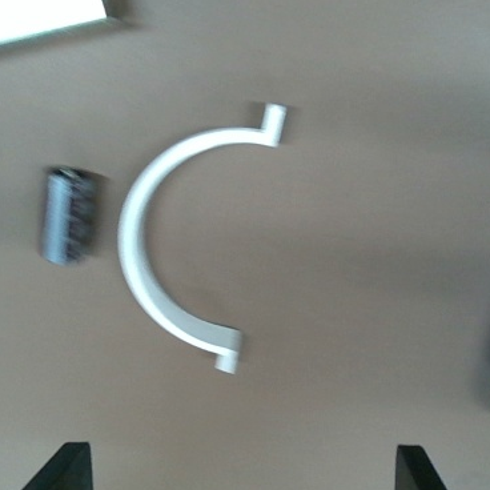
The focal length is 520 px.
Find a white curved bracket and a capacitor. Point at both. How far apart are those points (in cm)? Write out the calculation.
White curved bracket: pixel (133, 229), depth ≈ 35.5 cm
Capacitor: pixel (71, 216), depth ≈ 34.3 cm
Difference in the image plane ≈ 3.9 cm
Depth difference = 35.5 - 34.3 = 1.2 cm
Distance = sqrt(difference in the image plane^2 + depth difference^2) = sqrt(3.9^2 + 1.2^2) = 4.1 cm
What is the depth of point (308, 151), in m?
0.353
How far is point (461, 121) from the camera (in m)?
0.347
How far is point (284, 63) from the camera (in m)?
0.330
